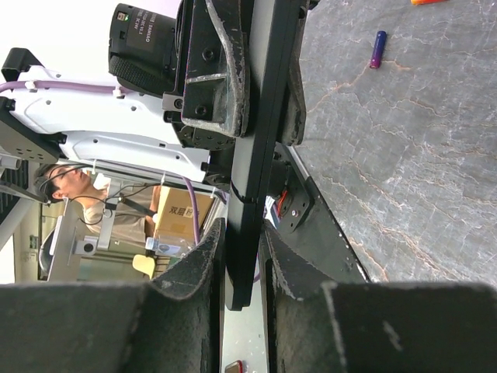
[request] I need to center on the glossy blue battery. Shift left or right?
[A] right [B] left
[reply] A
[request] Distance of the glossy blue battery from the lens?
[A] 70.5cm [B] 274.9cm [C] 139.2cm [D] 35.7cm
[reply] D
